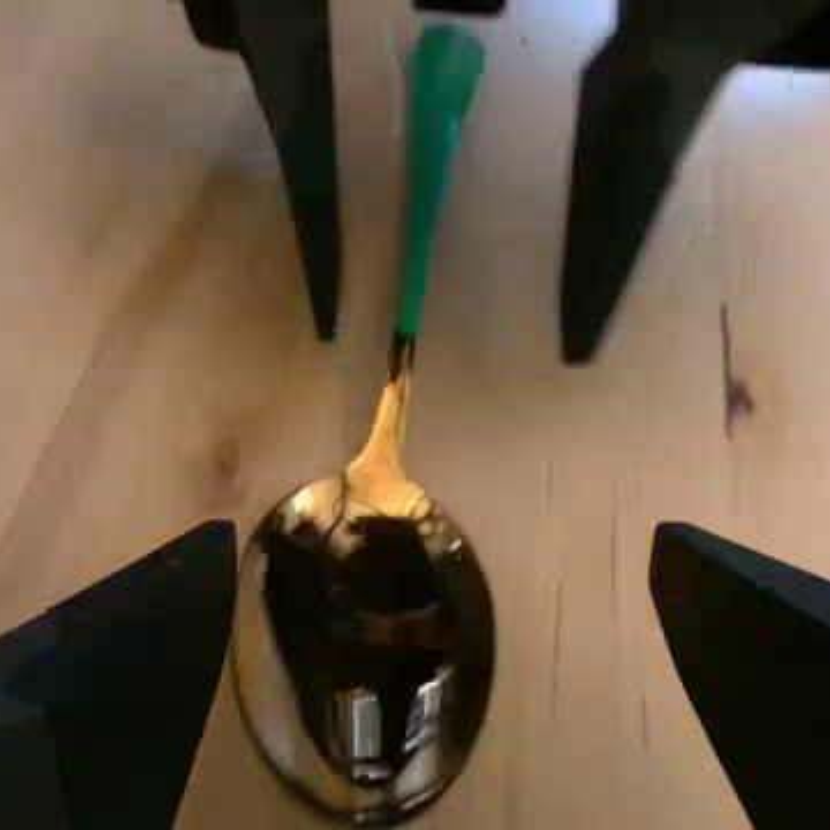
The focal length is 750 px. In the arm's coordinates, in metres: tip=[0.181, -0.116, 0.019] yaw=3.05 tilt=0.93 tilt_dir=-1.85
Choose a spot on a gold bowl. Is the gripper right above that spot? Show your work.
Gold bowl: at (363, 635)
Where the gripper would land: (385, 598)
Gap right in the image ≈ -0.003 m
Gap up in the image ≈ -0.006 m
Image right, in the arm's axes = (cos(yaw), sin(yaw)) = (cos(3.05), sin(3.05)) = (-0.996, 0.091)
Image up, in the arm's axes = (-sin(yaw), cos(yaw)) = (-0.091, -0.996)
Move = gap right × image right + gap up × image up = -0.003 × (-0.996, 0.091) + (-0.006) × (-0.091, -0.996) = (0.004, 0.006) m
Goal = tip + move = (0.181, -0.116) + (0.004, 0.006) = (0.185, -0.110) m
Length of the move = √(0.004² + 0.006²) = 0.007 m
Lined up (within 0.02 m)? 0.007 < 0.02, so yes
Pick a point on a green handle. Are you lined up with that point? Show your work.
Green handle: at (425, 160)
Where the gripper would land: (385, 598)
Gap right in the image ≈ 0.009 m
Gap up in the image ≈ 0.105 m
Image right, in the arm's axes = (cos(yaw), sin(yaw)) = (cos(3.05), sin(3.05)) = (-0.996, 0.091)
Image up, in the arm's axes = (-sin(yaw), cos(yaw)) = (-0.091, -0.996)
Move = gap right × image right + gap up × image up = 0.009 × (-0.996, 0.091) + 0.105 × (-0.091, -0.996) = (-0.019, -0.104) m
Goal = tip + move = (0.181, -0.116) + (-0.019, -0.104) = (0.162, -0.220) m
Length of the move = √((-0.019)² + (-0.104)²) = 0.106 m
Lined up (within 0.02 m)? 0.106 ≥ 0.02, so no
